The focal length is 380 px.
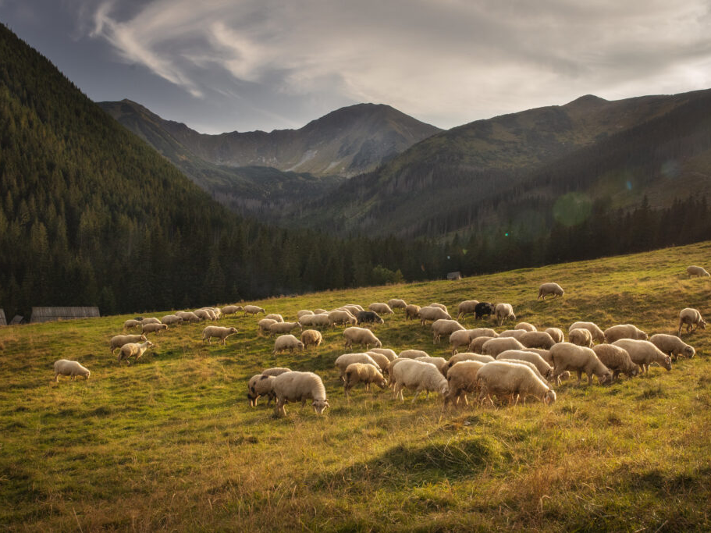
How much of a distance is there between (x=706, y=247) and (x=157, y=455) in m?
62.5

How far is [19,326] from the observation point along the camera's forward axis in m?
37.4

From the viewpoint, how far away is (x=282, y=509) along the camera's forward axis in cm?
662

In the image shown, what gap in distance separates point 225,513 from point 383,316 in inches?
1067

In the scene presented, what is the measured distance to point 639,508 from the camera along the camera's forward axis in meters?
5.54

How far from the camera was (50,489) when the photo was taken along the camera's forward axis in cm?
978

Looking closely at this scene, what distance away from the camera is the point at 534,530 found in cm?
527

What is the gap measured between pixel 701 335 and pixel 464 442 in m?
20.5

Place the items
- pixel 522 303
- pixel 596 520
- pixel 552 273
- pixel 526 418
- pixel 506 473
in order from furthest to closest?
pixel 552 273
pixel 522 303
pixel 526 418
pixel 506 473
pixel 596 520

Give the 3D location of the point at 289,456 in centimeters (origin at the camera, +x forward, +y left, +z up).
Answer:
(970, 171, -494)

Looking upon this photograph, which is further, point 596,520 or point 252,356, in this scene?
point 252,356

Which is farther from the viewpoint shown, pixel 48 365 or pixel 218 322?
pixel 218 322

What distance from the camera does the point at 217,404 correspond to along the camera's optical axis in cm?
1718

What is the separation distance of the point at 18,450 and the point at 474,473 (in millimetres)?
14912

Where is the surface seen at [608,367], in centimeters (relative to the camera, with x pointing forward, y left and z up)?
(1614, -1062, -429)

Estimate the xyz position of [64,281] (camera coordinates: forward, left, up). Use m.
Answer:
(76.45, 60.44, -3.18)

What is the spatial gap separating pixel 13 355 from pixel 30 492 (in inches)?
787

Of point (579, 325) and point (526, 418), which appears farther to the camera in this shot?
point (579, 325)

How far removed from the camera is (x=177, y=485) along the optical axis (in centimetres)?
907

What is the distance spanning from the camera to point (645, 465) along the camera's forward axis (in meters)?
6.59

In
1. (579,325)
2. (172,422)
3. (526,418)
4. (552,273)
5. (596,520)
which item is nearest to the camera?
(596,520)

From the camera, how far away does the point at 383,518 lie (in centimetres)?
613

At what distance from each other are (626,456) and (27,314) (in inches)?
3648
